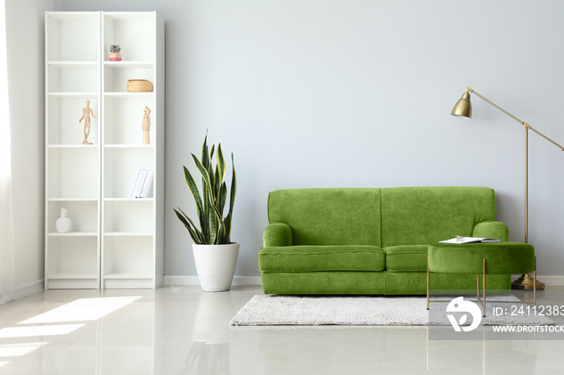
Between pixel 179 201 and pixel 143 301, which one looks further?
pixel 179 201

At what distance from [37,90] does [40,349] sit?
9.15 feet

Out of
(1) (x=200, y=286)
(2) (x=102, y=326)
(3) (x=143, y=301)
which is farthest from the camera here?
(1) (x=200, y=286)

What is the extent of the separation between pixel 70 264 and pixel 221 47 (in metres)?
2.34

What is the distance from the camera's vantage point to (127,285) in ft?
16.7

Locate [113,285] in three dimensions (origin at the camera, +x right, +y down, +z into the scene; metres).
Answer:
(-1.43, 0.83, 5.12)

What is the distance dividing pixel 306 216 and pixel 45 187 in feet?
7.28

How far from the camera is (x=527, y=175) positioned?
190 inches

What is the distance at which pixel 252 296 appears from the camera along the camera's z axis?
4.64 metres

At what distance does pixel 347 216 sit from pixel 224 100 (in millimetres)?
1509

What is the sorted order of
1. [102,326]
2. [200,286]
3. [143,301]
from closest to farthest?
[102,326]
[143,301]
[200,286]

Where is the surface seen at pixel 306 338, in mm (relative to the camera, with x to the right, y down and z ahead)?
(126, 790, 3150)

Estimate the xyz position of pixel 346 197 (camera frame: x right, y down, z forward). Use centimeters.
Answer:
(53, 8, 498)

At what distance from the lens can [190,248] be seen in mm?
5331

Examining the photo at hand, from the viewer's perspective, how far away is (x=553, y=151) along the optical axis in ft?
16.7

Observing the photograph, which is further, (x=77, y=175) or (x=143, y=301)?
(x=77, y=175)

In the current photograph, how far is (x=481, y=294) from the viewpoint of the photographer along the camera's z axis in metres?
4.35

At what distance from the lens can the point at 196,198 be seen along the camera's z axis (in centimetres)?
493

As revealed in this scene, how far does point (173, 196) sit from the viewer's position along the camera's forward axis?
5346 millimetres

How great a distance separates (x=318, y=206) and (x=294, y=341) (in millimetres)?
2030

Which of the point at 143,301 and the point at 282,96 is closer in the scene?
the point at 143,301

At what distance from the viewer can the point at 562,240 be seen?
5.07 m

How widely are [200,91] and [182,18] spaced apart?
68 cm
